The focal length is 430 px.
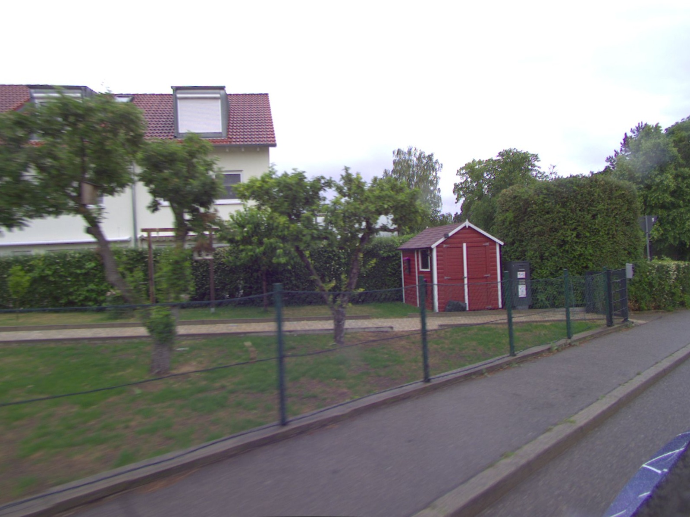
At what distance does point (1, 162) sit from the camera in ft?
15.0

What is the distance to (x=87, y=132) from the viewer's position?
4710 millimetres

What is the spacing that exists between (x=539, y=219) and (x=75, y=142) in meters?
10.6

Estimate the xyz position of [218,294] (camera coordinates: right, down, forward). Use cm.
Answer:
(-395, 108, 1313)

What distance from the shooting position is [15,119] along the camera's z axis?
441cm

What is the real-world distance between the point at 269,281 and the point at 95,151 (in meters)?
8.41

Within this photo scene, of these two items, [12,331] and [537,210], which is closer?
[12,331]

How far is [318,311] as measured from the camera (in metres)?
11.6

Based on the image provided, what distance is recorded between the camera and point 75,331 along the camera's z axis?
8630 millimetres

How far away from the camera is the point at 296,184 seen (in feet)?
22.9

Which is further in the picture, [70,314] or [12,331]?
[70,314]

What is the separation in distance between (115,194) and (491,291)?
9.17 metres

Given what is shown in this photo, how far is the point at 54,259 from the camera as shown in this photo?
38.1ft

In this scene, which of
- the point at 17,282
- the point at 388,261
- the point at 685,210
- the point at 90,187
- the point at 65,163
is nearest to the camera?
the point at 65,163

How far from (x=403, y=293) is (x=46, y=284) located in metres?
10.8

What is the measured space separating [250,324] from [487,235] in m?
6.46

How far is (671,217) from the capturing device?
31460mm

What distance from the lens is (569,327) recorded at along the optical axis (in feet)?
28.6

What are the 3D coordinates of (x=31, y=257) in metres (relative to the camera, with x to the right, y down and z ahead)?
(-8.96, -0.02, 11.60)

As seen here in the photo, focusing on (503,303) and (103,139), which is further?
(503,303)

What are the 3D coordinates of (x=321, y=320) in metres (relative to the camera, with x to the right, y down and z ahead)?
(-0.55, 1.39, 9.92)

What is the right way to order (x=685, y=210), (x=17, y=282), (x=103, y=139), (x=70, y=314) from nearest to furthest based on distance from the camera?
(x=103, y=139)
(x=17, y=282)
(x=70, y=314)
(x=685, y=210)

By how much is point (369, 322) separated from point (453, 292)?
2.79m
